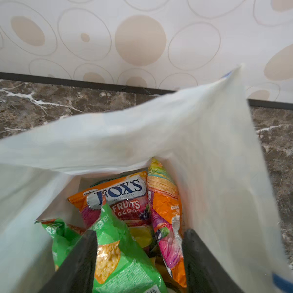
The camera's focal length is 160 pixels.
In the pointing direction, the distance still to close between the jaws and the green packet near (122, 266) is 0.026 meters.
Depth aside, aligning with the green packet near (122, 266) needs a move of 0.014 meters to the left and 0.069 meters down.
